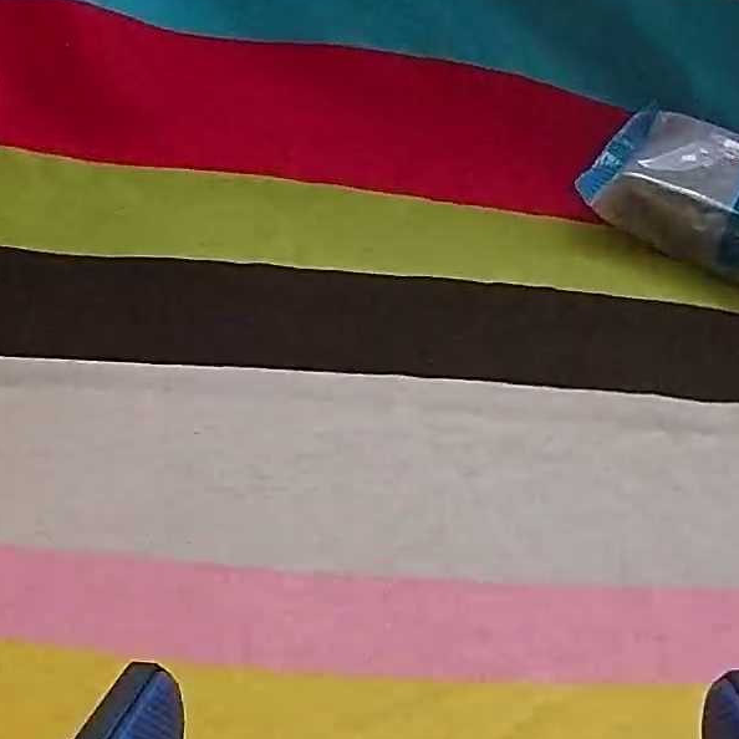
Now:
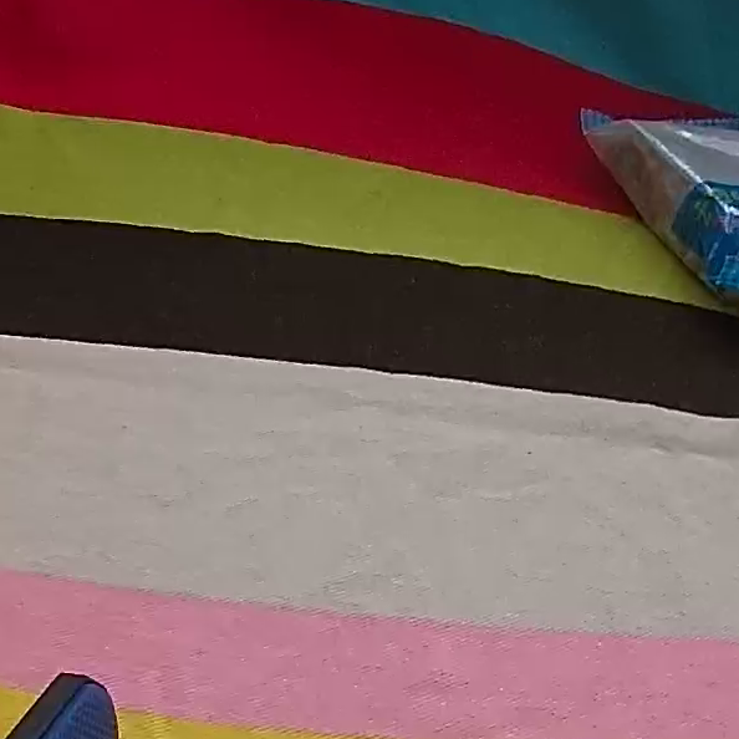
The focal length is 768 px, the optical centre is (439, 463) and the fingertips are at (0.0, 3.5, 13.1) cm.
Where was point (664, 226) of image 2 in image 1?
[666, 233]
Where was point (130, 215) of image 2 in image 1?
[185, 251]
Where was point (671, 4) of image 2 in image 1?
[662, 28]
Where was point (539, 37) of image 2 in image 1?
[544, 71]
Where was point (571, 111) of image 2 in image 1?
[577, 137]
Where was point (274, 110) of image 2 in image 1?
[307, 151]
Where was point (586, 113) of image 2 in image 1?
[591, 138]
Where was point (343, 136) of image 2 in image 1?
[371, 172]
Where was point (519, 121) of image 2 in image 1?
[529, 149]
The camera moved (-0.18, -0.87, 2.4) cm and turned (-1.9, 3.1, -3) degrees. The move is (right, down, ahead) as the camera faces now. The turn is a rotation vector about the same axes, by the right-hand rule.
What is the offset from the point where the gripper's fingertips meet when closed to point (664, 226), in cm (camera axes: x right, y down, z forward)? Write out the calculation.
In image 1: (666, 233)
Lens distortion: significant, but it mostly cancels in the depth
Without the rotation = (666, 233) rotated by (1.9, -3.1, 3) degrees = (636, 220)
Shift in x = 636 - 664 = -28 px
Pixels from centre = 636 - 439 = 197 px
Depth = (focal length × move right - pixels from centre × move ahead) / shift = (768 × (-0.18) - 197 × 2.4) / (-28) = (-138.24 - 472.8) / (-28) = -611.04 / (-28) = 21.8 cm
Right of the camera ≈ 6.8 cm
Down from the camera ≈ -7.2 cm
Offset = (right, down, depth) - fingertips = (6.8, -7.2, 21.8) - (0.0, 3.5, 13.1) = (6.8, -10.7, 8.7) cm
If I closed now, would that point be between the fingertips? no
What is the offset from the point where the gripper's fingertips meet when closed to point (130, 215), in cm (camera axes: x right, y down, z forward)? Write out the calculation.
In image 1: (185, 251)
Lens distortion: too large to triangulate
Estimated depth ≈ 18.7 cm
Right of the camera ≈ -8.3 cm
Down from the camera ≈ -6.7 cm
Offset = (right, down, depth) - fingertips = (-8.3, -6.7, 18.7) - (0.0, 3.5, 13.1) = (-8.3, -10.2, 5.6) cm
If I closed now, would that point be between the fingertips? no
